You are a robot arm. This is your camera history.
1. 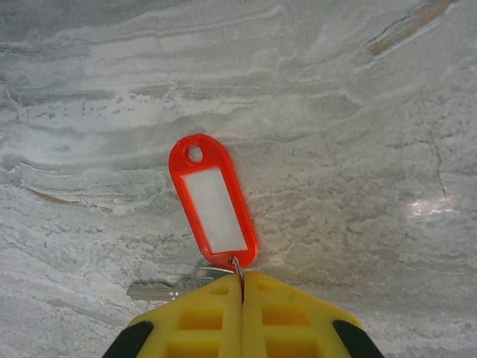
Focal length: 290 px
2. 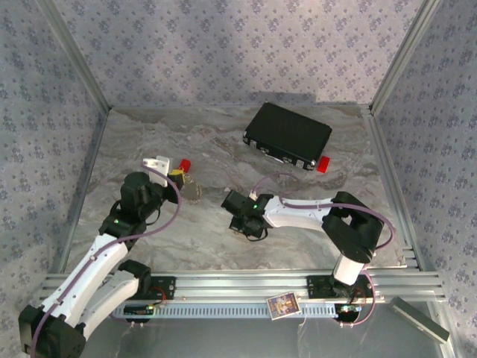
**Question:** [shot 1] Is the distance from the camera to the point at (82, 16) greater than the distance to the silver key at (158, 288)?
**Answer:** no

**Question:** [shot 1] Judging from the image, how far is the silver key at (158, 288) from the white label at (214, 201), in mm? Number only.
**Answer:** 50

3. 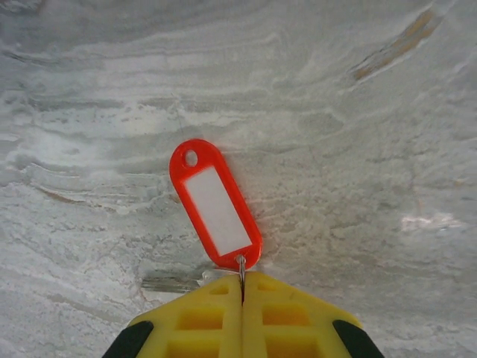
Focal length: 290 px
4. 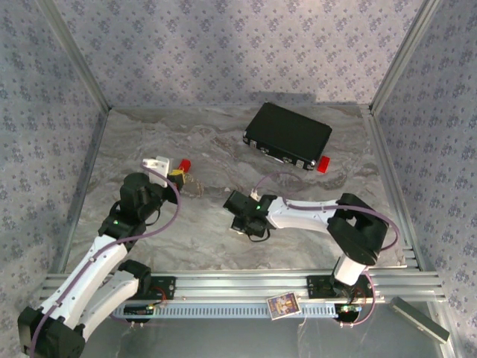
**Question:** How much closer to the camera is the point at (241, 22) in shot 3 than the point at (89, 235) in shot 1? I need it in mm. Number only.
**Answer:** 32

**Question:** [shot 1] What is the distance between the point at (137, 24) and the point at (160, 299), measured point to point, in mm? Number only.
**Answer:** 101

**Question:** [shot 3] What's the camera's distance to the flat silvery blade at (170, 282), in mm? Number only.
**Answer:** 122

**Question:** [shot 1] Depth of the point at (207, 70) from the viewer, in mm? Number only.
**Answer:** 85

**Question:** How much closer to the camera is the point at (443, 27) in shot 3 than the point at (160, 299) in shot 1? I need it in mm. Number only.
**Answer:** 45

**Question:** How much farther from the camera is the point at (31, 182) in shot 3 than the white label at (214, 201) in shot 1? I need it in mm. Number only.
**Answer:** 33

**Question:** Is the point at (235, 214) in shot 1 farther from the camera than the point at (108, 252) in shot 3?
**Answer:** no

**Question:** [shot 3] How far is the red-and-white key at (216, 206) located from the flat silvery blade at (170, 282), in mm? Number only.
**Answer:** 45

